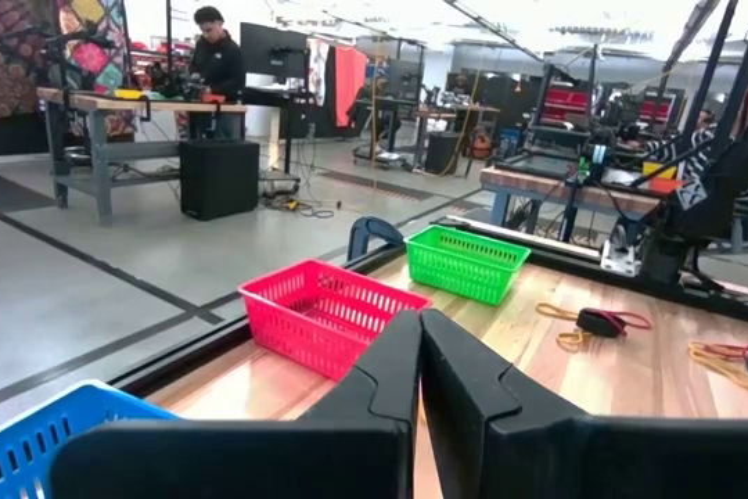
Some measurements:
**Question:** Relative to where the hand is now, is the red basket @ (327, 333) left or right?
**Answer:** Left.

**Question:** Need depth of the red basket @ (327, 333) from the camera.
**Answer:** Approx. 14.5 inches.

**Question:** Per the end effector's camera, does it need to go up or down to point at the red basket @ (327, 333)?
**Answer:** Down.

